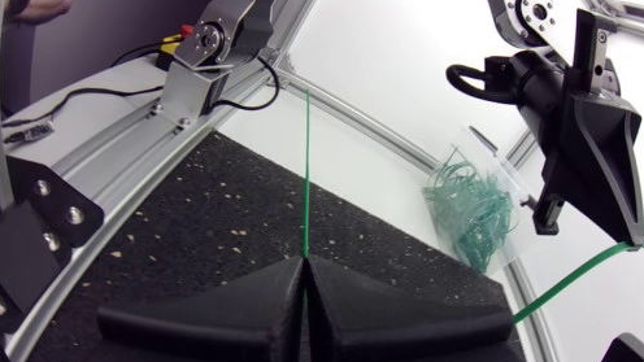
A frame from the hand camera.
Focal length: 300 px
Between the surface at column 388, row 277 and the surface at column 61, row 153, the more distant from the lens is the surface at column 388, row 277.
Looking at the surface at column 386, row 61 and the surface at column 82, row 46, what sits nearer the lens is the surface at column 386, row 61.
Measured point to point, the surface at column 196, row 43 and the surface at column 388, row 277 are 0.344 m apart.
Seen from the camera, the surface at column 75, row 44 lies at a depth of 0.890 m.
